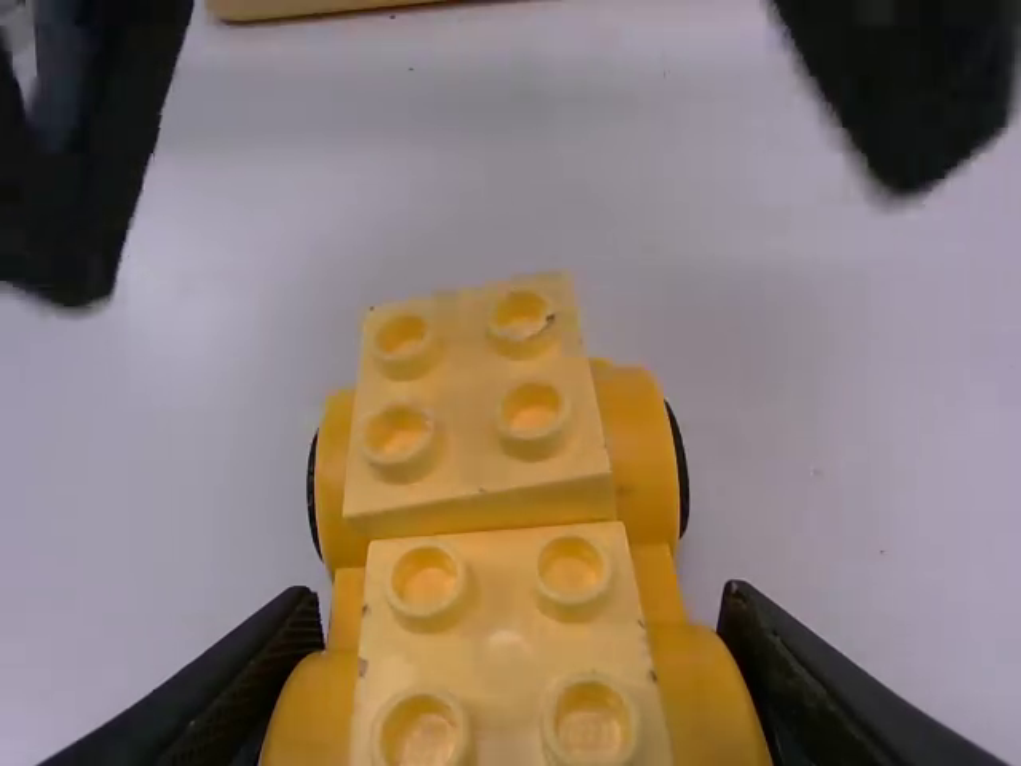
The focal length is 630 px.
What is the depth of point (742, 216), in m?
0.184
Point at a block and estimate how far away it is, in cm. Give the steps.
Pixel: (504, 655)
Endpoints: (359, 643), (646, 643)
Apparent size = 646 - 359 = 287 px
Actual size: about 3.1 cm
Distance = focal length * actual size / apparent size = 630 * 3.1 / 287 = 6.8 cm
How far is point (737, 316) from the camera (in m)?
0.156
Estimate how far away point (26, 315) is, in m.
0.181
